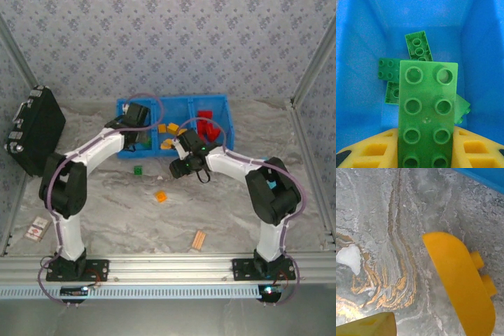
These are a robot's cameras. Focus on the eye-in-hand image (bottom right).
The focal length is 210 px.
the yellow brick at column 459, row 288 ahead of fingertips along the gripper's pointing direction (m): 0.015
the yellow brick at column 459, row 288 side-to-side offset relative to the gripper (m; use signs: + is right): 0.004
